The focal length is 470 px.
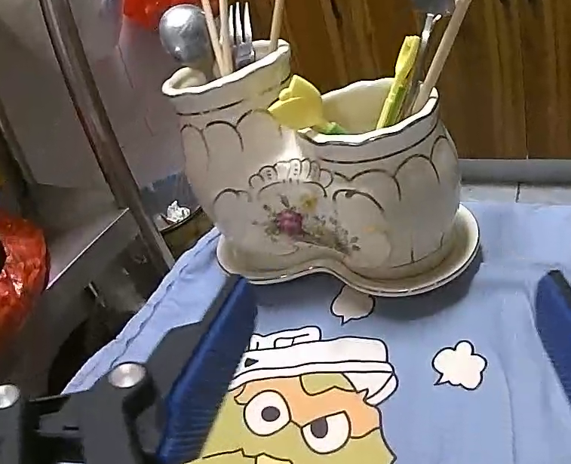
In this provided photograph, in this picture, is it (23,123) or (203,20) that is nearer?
(203,20)

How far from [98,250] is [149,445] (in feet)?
1.773

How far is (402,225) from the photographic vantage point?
0.777 ft

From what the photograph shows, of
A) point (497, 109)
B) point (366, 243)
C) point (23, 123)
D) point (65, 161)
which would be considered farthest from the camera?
point (497, 109)

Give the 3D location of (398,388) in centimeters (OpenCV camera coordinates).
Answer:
(5.7, 8.6, 23.5)

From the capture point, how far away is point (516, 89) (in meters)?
0.934

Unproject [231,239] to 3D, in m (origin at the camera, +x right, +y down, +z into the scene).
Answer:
(-0.035, 0.005, 0.301)

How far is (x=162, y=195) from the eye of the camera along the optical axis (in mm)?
1075

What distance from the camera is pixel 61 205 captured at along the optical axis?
0.676m

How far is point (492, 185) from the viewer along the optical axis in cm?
113.5

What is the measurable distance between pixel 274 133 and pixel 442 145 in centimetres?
9.3

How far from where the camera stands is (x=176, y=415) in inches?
2.98

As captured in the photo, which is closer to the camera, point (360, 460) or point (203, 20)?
point (360, 460)

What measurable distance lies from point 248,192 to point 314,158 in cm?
4.6

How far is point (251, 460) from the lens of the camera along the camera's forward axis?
227mm

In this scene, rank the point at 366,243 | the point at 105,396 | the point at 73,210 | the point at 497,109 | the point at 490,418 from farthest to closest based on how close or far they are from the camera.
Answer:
the point at 497,109
the point at 73,210
the point at 366,243
the point at 490,418
the point at 105,396

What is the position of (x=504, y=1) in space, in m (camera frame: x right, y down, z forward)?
(0.452, -0.489, 0.816)

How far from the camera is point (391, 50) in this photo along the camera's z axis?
102.4 centimetres

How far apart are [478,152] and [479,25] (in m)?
0.341

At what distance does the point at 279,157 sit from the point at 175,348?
17.8 centimetres

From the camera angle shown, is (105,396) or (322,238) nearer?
(105,396)

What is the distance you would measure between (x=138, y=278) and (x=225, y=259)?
2.076 feet

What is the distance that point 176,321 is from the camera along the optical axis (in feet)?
1.080
